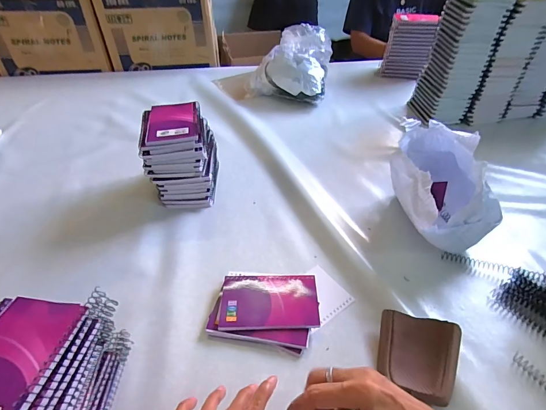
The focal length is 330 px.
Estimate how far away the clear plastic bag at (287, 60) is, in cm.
97.4
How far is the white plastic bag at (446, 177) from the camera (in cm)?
54.7
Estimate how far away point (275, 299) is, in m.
0.449
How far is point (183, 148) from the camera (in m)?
0.556
